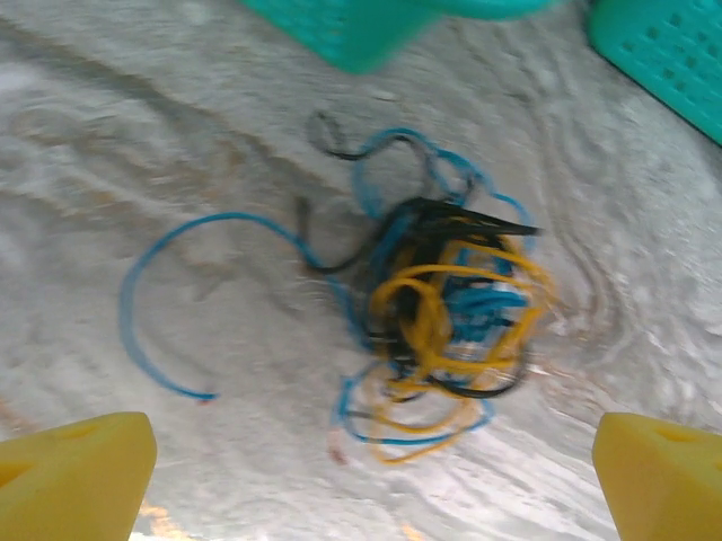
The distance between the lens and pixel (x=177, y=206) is 17cm.
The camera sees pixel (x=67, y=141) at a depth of 16cm.
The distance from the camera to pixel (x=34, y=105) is 16cm.
